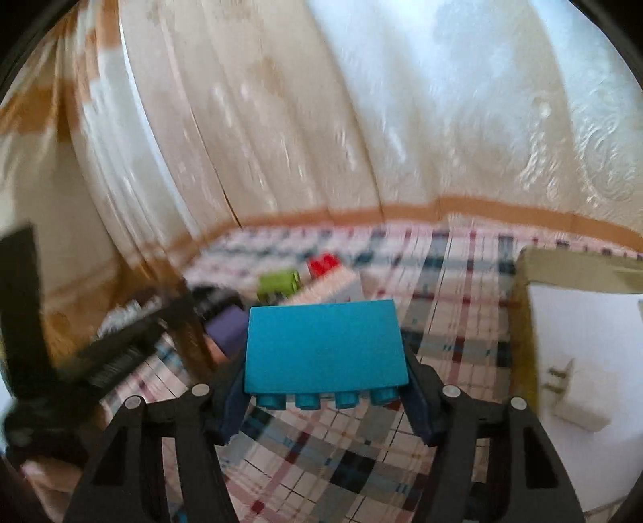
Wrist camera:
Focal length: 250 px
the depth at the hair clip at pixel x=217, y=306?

26.2 cm.

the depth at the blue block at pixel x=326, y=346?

9.0 cm.

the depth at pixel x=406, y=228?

31.4 cm.

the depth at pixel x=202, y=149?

39.7 cm.

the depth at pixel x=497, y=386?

12.8 cm.

